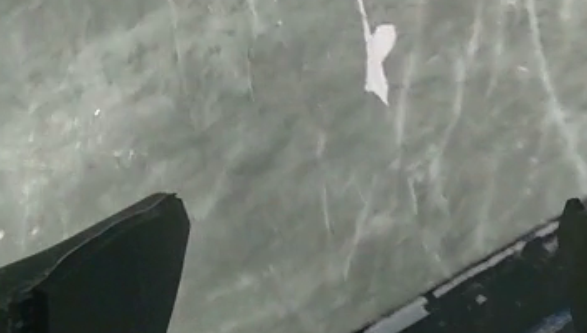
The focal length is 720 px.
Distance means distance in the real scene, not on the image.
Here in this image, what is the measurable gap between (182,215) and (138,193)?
0.12 meters

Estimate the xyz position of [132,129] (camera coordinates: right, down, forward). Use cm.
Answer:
(-5.5, -1.4, 26.2)

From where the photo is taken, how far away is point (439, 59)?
11.74 inches

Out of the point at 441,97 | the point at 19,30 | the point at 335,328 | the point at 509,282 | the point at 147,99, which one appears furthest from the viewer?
the point at 509,282

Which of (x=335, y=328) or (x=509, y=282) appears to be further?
(x=509, y=282)

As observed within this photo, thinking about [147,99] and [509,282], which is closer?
[147,99]

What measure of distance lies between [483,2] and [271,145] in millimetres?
108

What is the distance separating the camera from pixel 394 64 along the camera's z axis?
29.1 cm

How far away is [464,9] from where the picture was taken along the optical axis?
293mm

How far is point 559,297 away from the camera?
381 mm

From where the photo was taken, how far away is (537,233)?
0.36m

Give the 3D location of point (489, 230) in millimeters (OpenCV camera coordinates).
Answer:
(97, 31, 346)

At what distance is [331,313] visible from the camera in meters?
0.33

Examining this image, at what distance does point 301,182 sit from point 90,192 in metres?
0.08

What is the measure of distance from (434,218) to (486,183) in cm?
3.1

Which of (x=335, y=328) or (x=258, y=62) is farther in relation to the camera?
(x=335, y=328)

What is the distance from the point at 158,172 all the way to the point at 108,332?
15.8 cm

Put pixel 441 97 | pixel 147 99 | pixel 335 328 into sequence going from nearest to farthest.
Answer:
pixel 147 99
pixel 441 97
pixel 335 328

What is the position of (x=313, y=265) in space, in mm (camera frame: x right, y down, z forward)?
(10, 42, 314)

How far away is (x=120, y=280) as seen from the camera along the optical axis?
0.397 feet

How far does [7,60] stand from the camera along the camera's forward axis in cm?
23.9

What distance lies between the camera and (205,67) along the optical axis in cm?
26.3

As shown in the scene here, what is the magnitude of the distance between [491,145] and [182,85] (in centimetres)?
14.7
